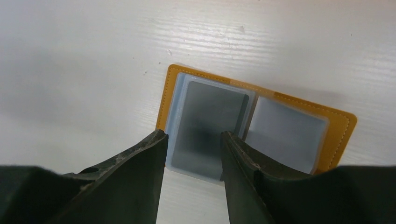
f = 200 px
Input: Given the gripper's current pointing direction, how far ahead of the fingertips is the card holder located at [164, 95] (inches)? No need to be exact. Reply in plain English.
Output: 2 inches.
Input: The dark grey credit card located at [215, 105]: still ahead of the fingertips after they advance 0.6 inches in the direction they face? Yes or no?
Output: yes
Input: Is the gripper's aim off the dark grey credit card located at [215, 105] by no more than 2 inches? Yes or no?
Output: yes
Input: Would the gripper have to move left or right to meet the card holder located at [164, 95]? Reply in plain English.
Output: Left, no doubt.
